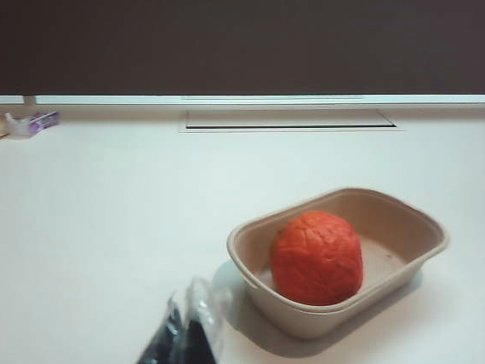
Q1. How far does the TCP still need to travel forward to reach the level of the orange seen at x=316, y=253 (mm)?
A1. Around 148 millimetres to go.

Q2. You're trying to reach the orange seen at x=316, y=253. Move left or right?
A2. Easy: right.

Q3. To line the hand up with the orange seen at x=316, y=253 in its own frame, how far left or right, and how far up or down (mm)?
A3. Move 76 millimetres to the right and 106 millimetres down.

